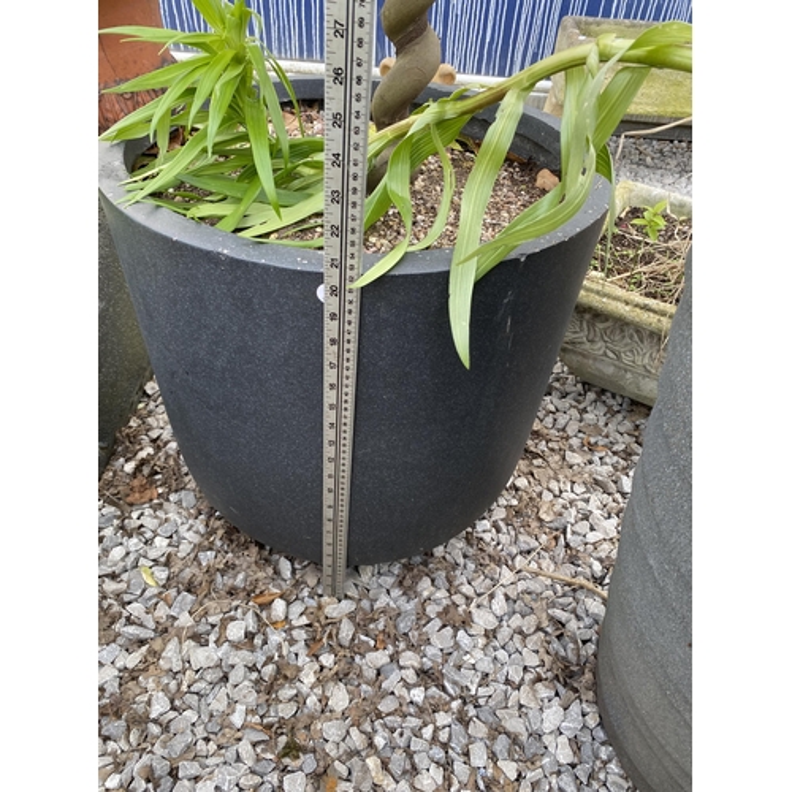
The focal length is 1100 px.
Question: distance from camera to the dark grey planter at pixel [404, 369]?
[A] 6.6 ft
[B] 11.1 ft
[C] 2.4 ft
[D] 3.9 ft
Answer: D

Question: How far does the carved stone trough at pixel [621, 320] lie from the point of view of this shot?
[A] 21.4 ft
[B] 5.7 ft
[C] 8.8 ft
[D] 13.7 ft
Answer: B

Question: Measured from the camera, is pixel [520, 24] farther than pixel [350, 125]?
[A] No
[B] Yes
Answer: B

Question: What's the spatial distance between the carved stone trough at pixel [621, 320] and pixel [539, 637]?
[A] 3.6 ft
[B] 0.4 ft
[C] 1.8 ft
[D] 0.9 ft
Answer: C

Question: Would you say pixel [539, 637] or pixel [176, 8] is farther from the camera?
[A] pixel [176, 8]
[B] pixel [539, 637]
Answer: A

